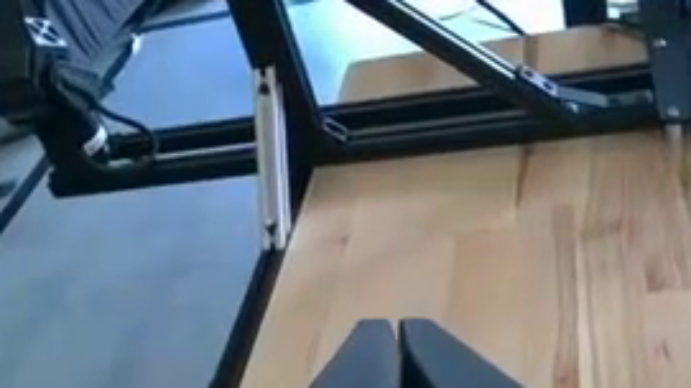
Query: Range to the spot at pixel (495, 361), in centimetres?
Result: 52.7cm.
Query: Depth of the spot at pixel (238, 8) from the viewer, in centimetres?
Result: 66.7cm.
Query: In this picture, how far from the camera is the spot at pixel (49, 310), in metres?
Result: 2.129m.
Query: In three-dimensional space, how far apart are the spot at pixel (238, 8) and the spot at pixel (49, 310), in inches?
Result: 66.0in.
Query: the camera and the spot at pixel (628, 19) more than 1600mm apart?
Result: No.
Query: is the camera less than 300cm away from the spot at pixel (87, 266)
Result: Yes.
